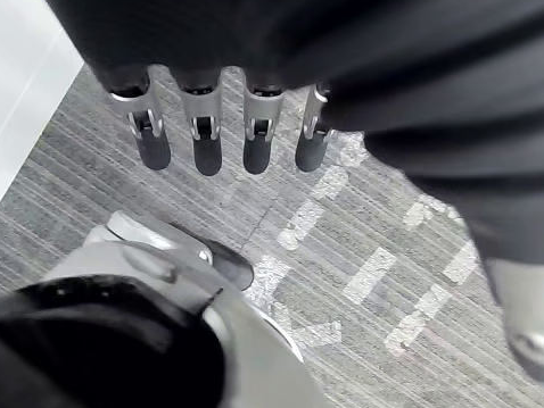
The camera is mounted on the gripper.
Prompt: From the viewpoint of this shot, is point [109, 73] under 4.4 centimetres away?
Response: no

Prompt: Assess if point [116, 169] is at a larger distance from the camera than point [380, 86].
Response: yes

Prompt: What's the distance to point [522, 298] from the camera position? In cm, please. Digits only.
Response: 10.5

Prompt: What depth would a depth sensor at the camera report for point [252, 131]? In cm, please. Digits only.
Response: 16.2

